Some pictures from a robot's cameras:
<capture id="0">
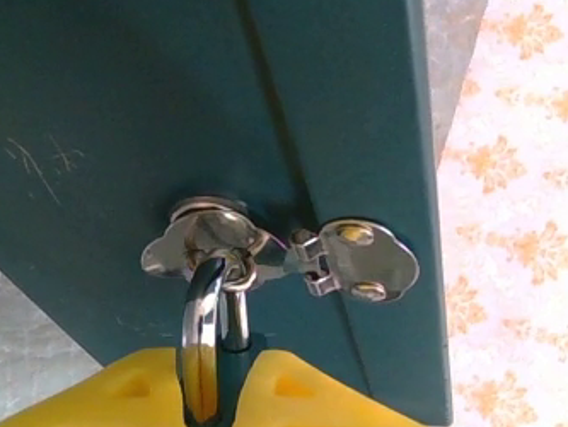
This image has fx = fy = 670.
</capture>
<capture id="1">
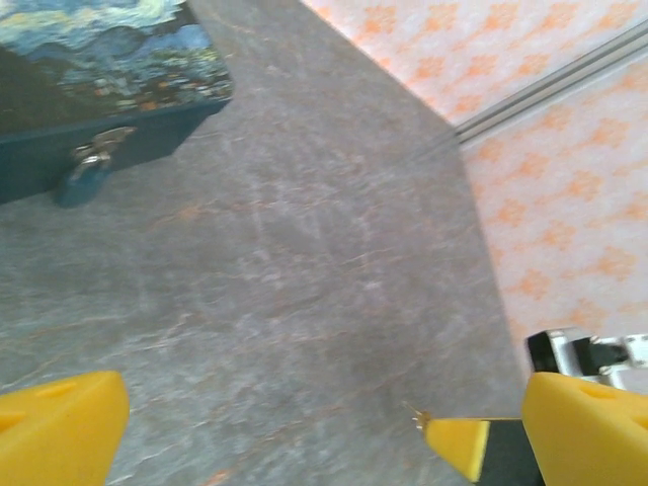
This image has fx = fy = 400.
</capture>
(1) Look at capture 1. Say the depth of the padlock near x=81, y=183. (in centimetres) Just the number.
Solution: 20.8
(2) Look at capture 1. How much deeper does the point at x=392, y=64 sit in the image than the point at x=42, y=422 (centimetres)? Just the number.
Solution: 58.5
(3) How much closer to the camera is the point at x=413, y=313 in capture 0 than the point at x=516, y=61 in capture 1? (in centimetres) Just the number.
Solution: 57.8
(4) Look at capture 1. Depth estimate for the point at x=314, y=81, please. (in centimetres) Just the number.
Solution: 46.1
